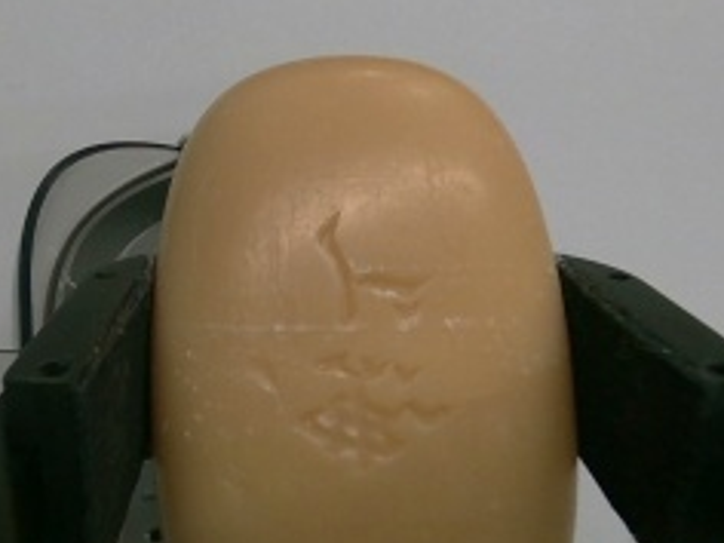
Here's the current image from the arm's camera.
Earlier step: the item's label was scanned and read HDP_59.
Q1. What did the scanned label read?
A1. The scanned label read HDP_59.

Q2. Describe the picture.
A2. A smooth tan bar with worn engraved marks sits between two dark gripper jaws, with a pale plain surface behind it and a dark cable at the left.

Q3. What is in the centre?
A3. A tan, rounded soap-like bar

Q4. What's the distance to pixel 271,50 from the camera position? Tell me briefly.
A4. Judging by eye, pixel 271,50 is 24 cm from the camera.

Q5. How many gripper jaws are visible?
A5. There are two gripper jaws visible.

